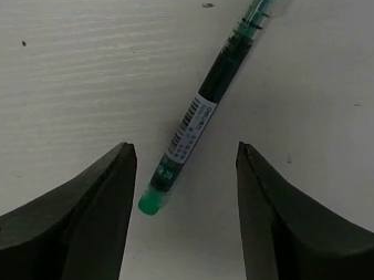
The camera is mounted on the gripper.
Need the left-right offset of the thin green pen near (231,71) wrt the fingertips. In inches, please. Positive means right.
0.7

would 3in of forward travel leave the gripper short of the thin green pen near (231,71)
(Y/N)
N

